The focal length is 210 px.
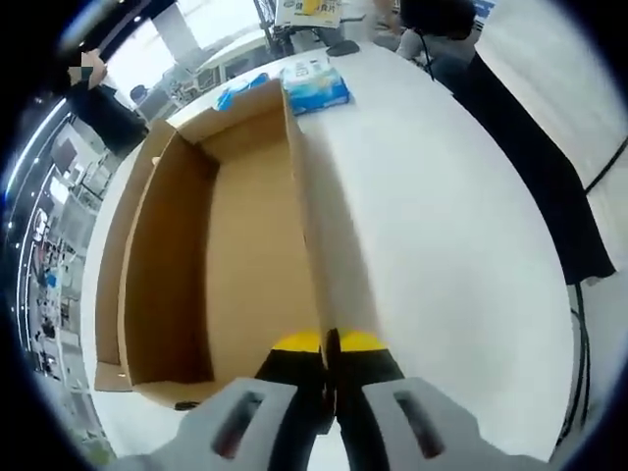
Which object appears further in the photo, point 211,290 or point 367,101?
point 367,101

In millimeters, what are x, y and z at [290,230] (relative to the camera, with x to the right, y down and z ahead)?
(-33, -9, 194)

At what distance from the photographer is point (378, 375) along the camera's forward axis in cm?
6.4

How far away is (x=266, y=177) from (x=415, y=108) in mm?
234

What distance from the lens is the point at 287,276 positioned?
0.177 meters

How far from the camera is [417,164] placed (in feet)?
0.654

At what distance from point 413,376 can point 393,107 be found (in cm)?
32.4

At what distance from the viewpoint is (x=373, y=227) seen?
0.182 metres

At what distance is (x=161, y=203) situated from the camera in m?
0.167

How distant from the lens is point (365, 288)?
0.535 feet

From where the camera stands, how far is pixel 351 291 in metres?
0.165

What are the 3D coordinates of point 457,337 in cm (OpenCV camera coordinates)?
(10.7, 7.9, 13.0)

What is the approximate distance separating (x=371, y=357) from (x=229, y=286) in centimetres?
15.8

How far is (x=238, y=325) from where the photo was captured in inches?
6.55

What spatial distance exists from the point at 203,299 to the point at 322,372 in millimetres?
172

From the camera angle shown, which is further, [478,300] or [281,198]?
[281,198]

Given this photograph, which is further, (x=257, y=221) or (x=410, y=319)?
(x=257, y=221)

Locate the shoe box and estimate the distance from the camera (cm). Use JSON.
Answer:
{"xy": [211, 236], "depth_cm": 21.3}
